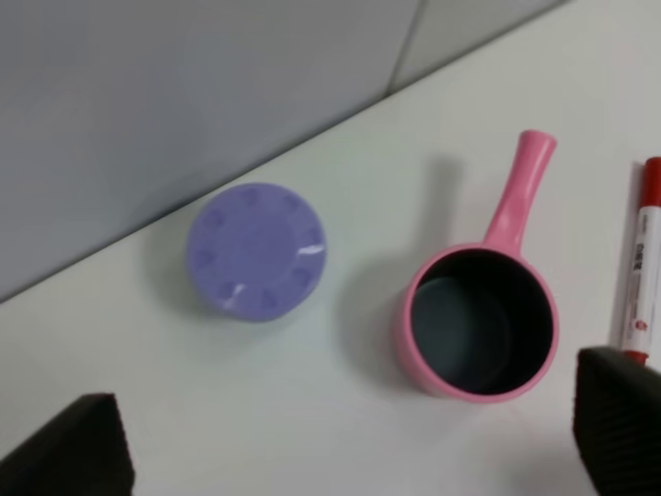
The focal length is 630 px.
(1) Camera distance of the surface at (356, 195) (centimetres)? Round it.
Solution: roughly 41 centimetres
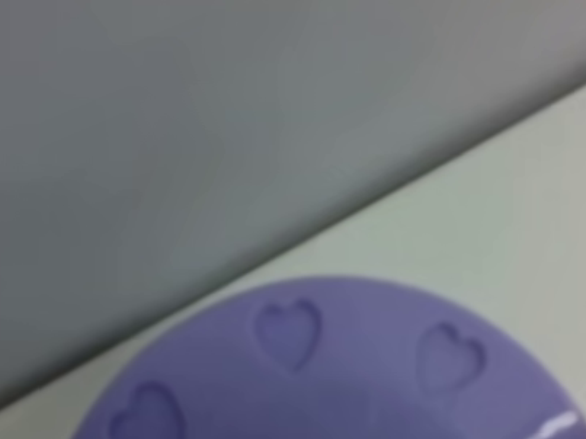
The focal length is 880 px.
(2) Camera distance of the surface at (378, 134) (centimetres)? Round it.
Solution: roughly 18 centimetres
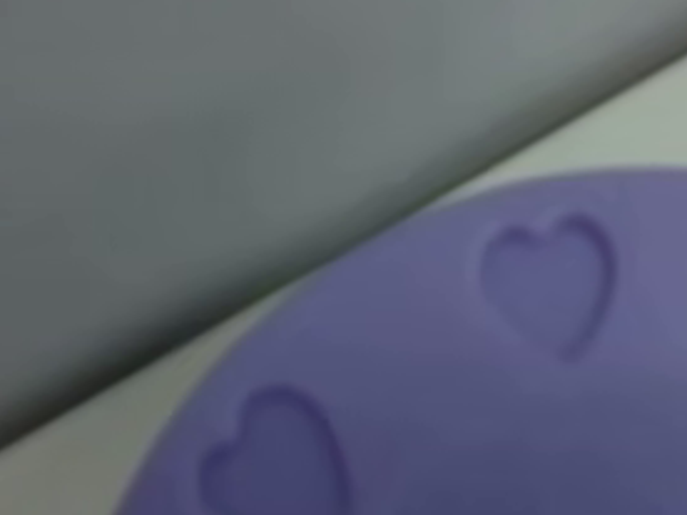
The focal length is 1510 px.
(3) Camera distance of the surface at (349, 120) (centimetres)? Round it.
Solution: roughly 16 centimetres
